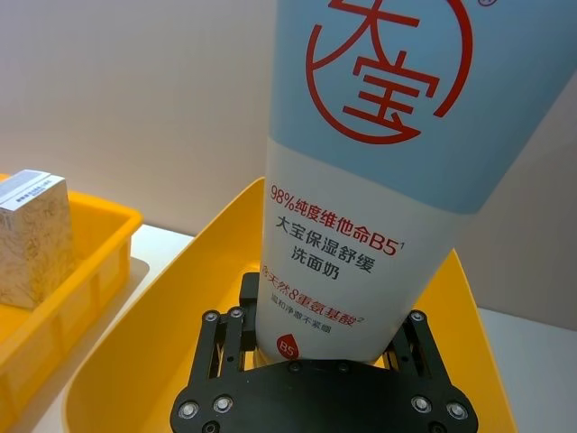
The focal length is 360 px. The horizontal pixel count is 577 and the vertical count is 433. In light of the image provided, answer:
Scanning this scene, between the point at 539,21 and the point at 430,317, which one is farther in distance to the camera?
the point at 430,317

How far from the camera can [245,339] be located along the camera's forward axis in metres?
0.141

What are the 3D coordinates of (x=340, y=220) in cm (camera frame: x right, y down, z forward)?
(1.3, 0.1, 9.5)

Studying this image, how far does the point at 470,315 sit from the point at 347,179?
8.73 inches

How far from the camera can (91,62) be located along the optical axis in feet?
1.180

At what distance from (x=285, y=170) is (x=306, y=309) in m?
0.046

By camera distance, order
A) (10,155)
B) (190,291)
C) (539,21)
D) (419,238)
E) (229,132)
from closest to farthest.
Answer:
1. (539,21)
2. (419,238)
3. (190,291)
4. (229,132)
5. (10,155)

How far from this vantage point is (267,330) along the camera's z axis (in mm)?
130

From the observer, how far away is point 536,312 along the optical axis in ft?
1.507

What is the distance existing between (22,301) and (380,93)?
0.336m

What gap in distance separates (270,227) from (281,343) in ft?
0.145

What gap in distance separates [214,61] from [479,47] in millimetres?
326

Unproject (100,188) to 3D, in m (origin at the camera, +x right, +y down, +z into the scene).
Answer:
(-0.232, -0.034, 0.431)

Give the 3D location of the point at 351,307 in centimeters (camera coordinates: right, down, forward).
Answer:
(1.9, 2.8, 10.8)

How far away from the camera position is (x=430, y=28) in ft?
0.223

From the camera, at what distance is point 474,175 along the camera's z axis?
0.267ft

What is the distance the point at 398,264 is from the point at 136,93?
0.363 meters

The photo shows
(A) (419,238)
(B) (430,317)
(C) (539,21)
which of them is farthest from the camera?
(B) (430,317)

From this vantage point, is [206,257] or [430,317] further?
[430,317]

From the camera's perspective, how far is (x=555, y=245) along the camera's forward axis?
41.0cm

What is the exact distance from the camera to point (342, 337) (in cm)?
11.6

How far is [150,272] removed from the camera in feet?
1.224

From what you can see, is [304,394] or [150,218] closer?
[304,394]
